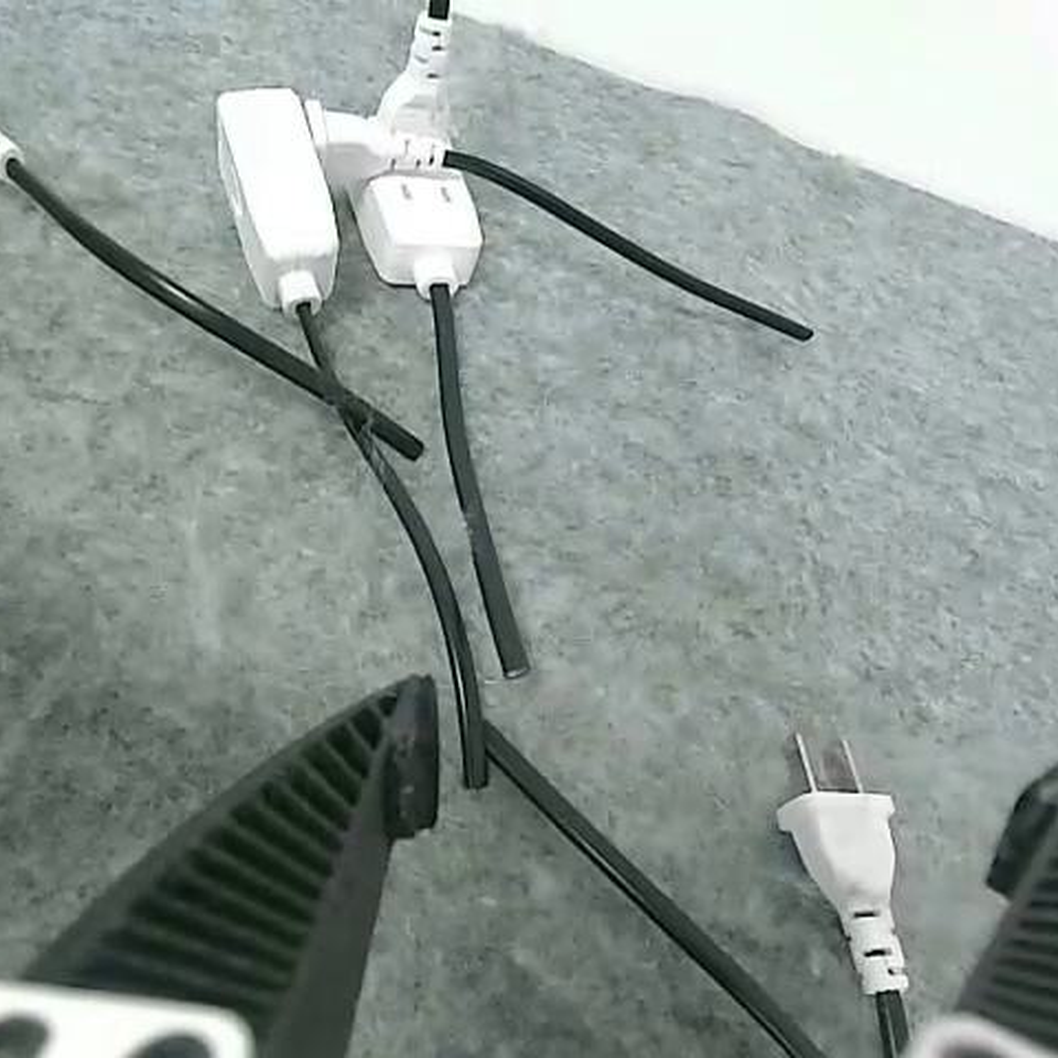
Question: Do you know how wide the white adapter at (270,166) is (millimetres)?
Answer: It measures about 24 millimetres.

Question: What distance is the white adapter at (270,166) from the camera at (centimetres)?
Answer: The camera is 23.8 centimetres from the white adapter at (270,166).

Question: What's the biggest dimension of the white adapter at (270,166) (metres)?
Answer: It's 0.054 metres long.

